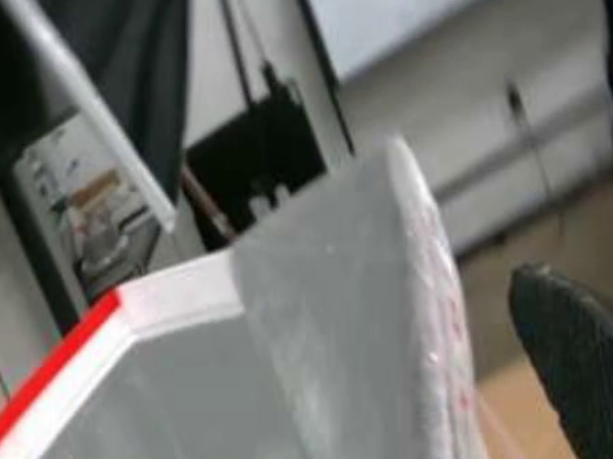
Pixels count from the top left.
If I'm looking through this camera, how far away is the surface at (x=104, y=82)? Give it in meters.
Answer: 1.168m
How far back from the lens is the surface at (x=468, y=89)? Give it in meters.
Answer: 2.885m
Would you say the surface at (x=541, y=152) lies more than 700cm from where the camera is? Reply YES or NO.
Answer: NO
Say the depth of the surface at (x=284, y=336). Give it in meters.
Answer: 0.373m
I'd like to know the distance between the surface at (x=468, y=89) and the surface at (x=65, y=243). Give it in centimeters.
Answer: 186.8cm
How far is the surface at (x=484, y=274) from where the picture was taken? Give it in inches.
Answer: 113.5in
